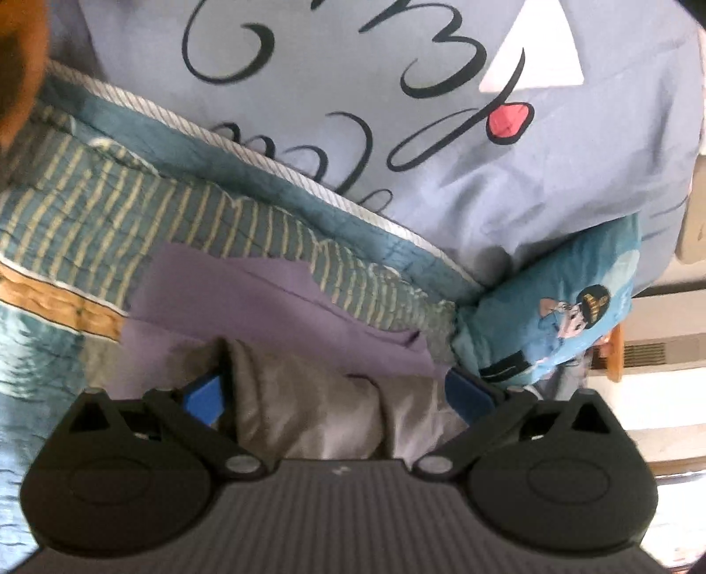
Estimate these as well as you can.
Checking: how far is the spot at pixel (225,23) from my camera right now in centimetres?

14.5 cm.

Checking: how far is the spot at pixel (323,335) from my camera right now in centimetres?

26.3 cm.

Checking: how far is the spot at pixel (130,324) from my camera right now in centimetres?

17.2 cm.

